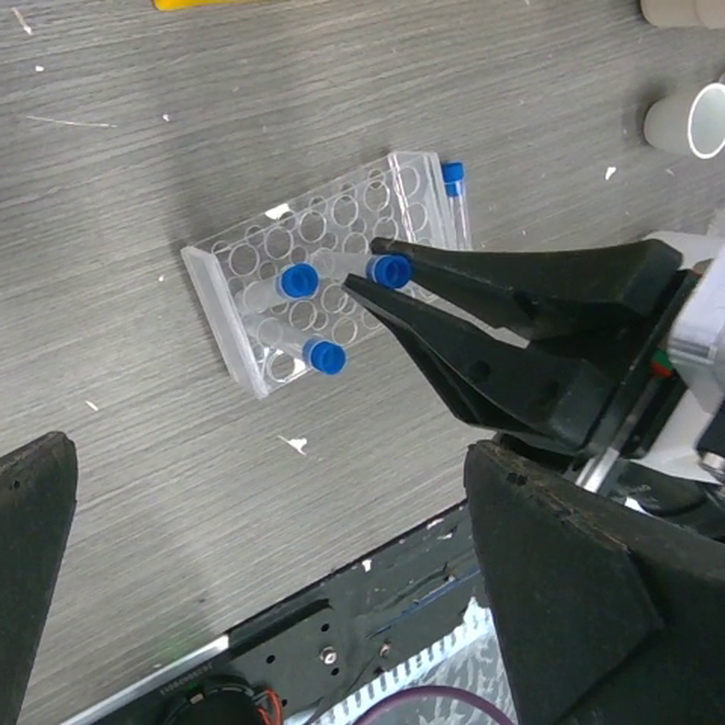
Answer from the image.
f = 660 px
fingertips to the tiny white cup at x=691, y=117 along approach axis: 29.4 centimetres
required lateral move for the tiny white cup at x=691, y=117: right
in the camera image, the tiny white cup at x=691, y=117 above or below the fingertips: above
